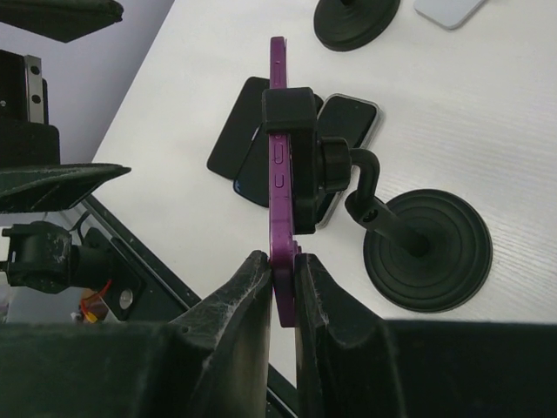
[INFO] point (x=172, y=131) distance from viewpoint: 62.4 cm
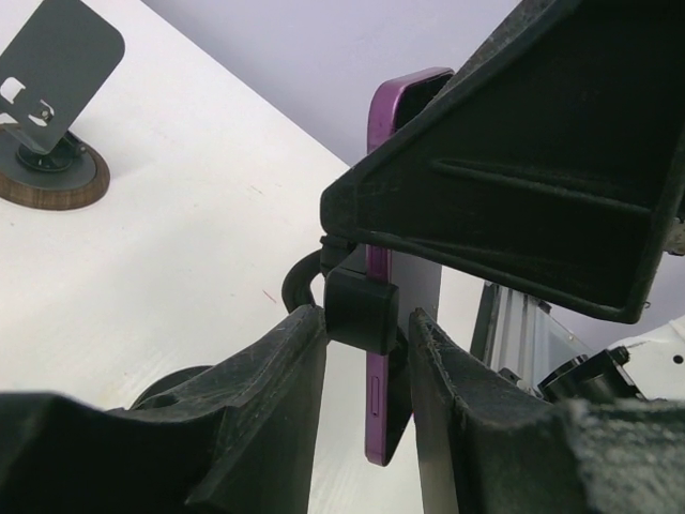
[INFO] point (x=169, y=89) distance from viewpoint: 56.0 cm
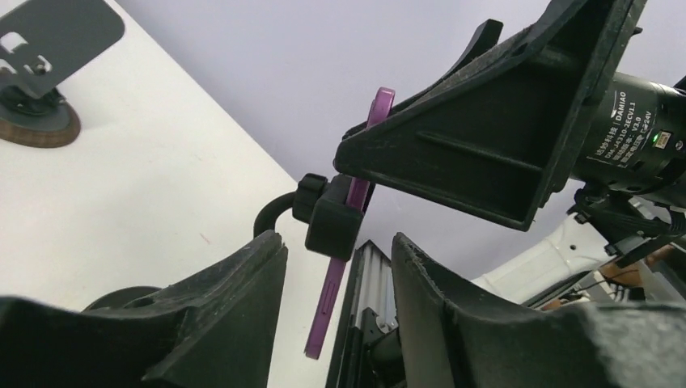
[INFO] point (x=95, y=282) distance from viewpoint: 27.8 cm
